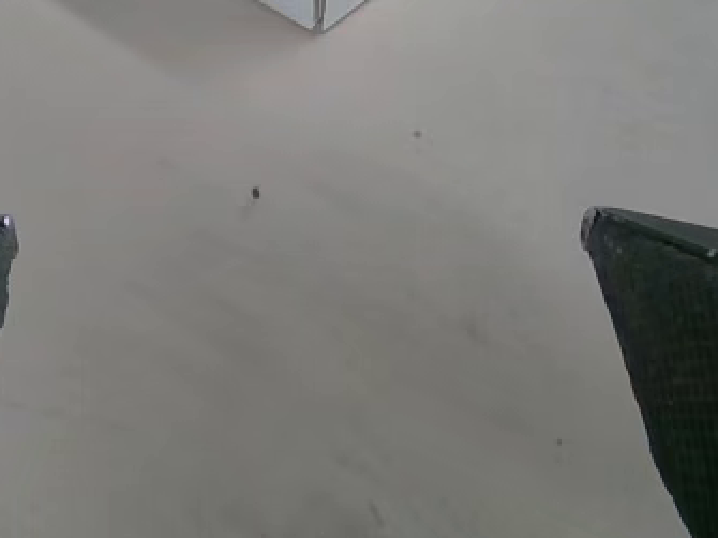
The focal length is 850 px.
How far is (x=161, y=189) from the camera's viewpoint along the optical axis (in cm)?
19.1

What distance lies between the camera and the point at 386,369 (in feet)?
0.535

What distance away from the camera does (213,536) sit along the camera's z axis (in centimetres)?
14.5

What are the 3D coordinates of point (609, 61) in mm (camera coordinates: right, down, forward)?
(63, -53, 217)

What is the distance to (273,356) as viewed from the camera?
0.165 metres

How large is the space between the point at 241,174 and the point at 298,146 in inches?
0.63

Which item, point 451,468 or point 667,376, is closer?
point 667,376

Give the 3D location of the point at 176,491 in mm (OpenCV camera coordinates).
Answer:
(-32, 39, 148)

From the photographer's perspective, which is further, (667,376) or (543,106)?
(543,106)

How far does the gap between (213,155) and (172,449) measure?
7.5cm

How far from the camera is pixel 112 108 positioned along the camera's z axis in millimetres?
208

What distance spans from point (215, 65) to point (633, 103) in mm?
105

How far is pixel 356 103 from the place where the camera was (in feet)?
0.682

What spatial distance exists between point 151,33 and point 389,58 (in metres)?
0.066

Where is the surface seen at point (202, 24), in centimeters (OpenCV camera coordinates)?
(-4.3, -6.7, 22.5)

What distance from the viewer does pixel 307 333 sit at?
16.8cm

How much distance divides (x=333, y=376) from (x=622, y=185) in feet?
0.260

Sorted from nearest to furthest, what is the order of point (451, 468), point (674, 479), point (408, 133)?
1. point (674, 479)
2. point (451, 468)
3. point (408, 133)

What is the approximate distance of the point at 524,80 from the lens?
0.699 ft

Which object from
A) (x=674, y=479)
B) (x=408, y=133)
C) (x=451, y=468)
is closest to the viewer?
(x=674, y=479)

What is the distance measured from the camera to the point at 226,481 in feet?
0.493

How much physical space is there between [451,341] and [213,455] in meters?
0.050

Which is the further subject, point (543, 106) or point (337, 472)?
point (543, 106)
